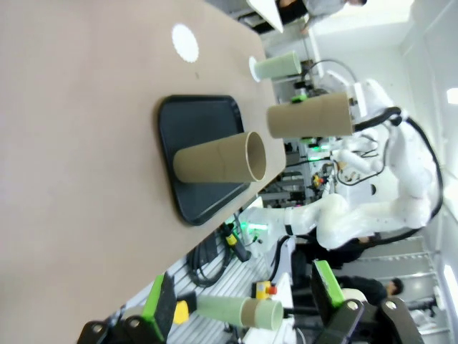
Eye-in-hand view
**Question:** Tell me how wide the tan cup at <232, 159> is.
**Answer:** 7.1 cm

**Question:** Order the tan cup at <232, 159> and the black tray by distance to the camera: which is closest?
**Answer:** the tan cup

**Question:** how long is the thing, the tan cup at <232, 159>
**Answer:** 17.0 cm

